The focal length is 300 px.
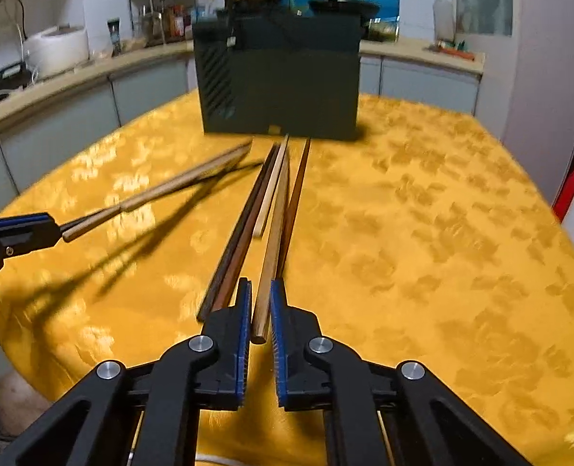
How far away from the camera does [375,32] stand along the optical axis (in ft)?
4.05

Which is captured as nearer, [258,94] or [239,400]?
[239,400]

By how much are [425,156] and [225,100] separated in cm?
26.7

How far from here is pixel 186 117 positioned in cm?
45.9

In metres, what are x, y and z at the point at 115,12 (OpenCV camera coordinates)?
(-0.795, -1.049, 0.935)

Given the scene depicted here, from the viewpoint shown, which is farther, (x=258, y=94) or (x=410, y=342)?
(x=258, y=94)

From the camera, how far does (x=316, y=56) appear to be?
295 millimetres

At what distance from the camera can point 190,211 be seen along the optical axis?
0.796ft

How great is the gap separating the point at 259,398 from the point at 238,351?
65 millimetres

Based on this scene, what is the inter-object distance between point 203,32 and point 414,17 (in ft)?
4.62

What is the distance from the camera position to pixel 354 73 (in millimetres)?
302

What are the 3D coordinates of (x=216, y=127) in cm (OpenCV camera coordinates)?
(-9.5, -14.4, 37.9)

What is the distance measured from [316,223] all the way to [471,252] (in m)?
0.13

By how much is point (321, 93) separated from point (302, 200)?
156 millimetres

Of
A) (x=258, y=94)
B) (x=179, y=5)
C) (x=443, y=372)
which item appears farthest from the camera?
(x=179, y=5)

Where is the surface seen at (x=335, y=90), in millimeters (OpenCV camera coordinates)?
(61, -167, 320)

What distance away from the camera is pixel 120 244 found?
0.21 meters

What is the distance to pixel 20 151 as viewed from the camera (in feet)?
1.61

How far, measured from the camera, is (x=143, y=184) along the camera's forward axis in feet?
0.92

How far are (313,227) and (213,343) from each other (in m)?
0.16

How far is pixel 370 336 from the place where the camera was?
15.4 cm

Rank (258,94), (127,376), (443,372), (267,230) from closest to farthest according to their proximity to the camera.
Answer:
1. (127,376)
2. (443,372)
3. (267,230)
4. (258,94)

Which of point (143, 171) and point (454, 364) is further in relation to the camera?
point (143, 171)
